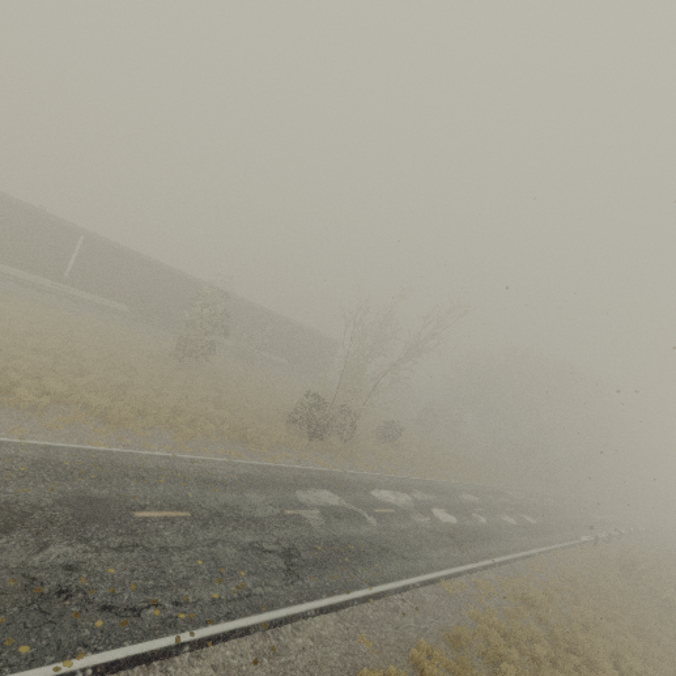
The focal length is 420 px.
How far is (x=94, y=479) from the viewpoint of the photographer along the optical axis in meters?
11.1

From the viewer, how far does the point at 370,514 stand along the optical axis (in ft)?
55.6

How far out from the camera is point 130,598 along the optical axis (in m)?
7.93

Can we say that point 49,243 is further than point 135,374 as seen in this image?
Yes

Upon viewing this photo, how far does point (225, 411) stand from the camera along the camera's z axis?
69.5 ft

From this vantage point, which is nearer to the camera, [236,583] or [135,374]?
[236,583]

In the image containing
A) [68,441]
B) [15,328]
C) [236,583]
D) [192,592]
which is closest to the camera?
[192,592]

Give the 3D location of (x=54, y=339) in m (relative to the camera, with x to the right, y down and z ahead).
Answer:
(-13.68, 0.14, 20.34)

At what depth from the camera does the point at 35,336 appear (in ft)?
66.7

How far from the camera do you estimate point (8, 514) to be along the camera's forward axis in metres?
8.56

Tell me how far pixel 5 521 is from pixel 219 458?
320 inches

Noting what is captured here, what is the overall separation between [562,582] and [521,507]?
36.8 feet

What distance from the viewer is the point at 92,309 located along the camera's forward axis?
30245mm

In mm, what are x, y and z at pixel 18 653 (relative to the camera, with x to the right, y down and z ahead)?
(-4797, 4765, 6161)

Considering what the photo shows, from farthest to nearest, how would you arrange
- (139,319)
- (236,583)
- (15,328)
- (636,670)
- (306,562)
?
(139,319)
(15,328)
(636,670)
(306,562)
(236,583)

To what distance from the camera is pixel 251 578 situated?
10.0 meters

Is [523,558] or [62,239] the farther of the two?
[62,239]

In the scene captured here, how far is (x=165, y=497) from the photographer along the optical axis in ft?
38.3

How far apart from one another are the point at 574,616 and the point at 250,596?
14.0m
